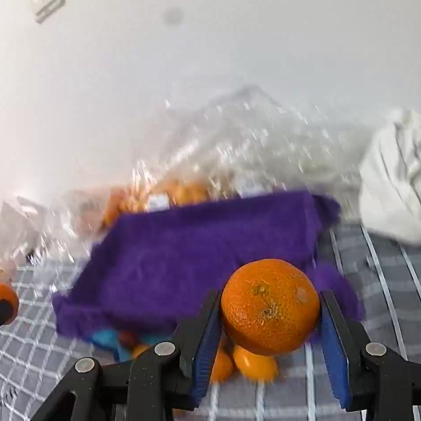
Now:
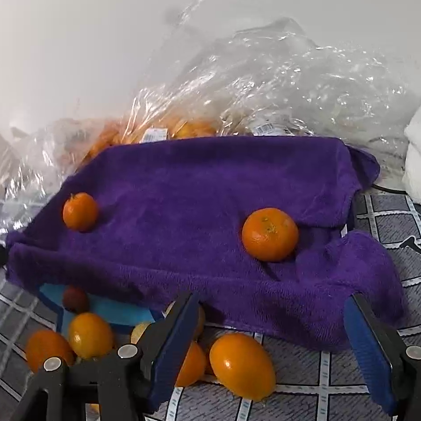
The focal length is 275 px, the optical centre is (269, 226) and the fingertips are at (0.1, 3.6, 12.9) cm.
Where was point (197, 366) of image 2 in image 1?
[226, 365]
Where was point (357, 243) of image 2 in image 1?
[320, 273]
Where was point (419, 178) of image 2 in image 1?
[369, 212]
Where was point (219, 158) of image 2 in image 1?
[215, 218]
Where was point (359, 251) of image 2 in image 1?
[321, 279]
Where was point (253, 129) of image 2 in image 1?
[237, 188]
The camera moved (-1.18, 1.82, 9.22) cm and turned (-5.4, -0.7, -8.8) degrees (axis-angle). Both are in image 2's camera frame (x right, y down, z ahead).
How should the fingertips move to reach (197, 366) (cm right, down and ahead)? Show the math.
In image 1: (226, 365)
Lens distortion: too large to triangulate
Depth by eye ≈ 13.5 cm
Right of the camera ≈ -4.0 cm
Down from the camera ≈ 7.8 cm
From the fingertips = (right, down, depth) − fingertips = (-4.0, 7.8, 13.5) − (0.1, 3.6, 12.9) = (-4.1, 4.2, 0.6) cm
Between the fingers? no
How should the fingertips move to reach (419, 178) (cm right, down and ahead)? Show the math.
In image 1: (369, 212)
Lens distortion: too large to triangulate
Depth by eye ≈ 23.4 cm
Right of the camera ≈ 14.4 cm
Down from the camera ≈ -4.6 cm
From the fingertips = (right, down, depth) − fingertips = (14.4, -4.6, 23.4) − (0.1, 3.6, 12.9) = (14.3, -8.2, 10.5) cm
Between the fingers? no
